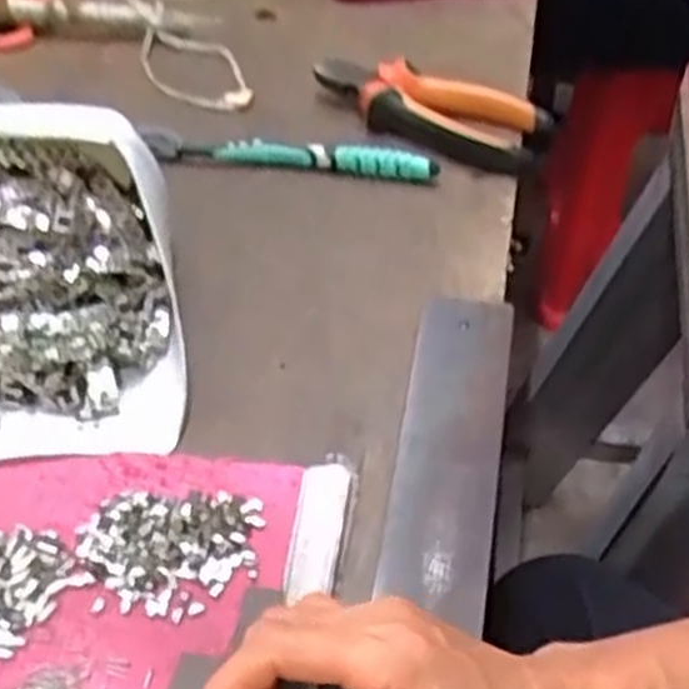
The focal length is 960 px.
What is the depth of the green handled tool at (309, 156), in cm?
58.1
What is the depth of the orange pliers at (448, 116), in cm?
59.9
